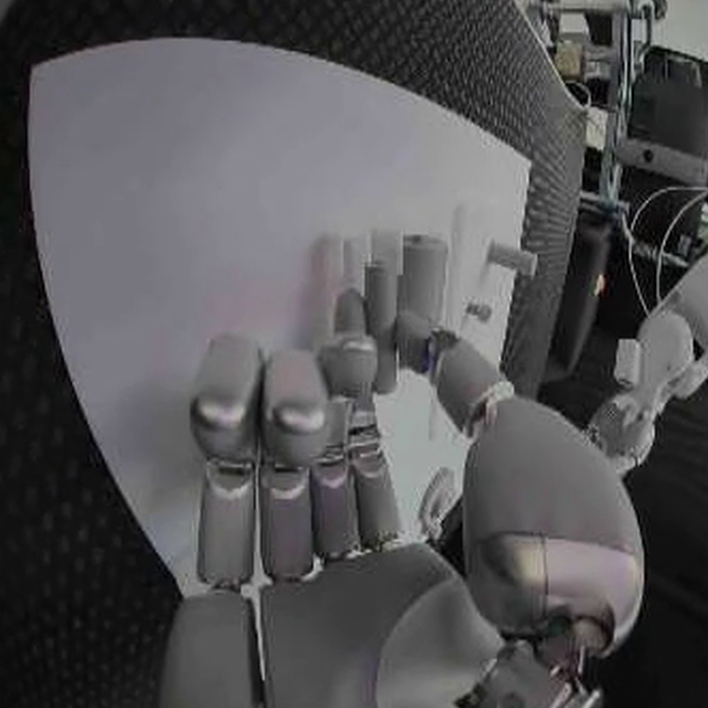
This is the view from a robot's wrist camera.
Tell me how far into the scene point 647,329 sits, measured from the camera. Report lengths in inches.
I'd estimate 10.4 in.

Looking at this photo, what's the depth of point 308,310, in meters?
Around 0.137 m.

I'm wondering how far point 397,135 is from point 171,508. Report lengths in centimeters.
That's roughly 18.7 cm.

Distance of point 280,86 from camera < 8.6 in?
yes

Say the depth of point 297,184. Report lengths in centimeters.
11.6 cm, roughly.

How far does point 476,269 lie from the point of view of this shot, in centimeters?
That's 22.6 cm.

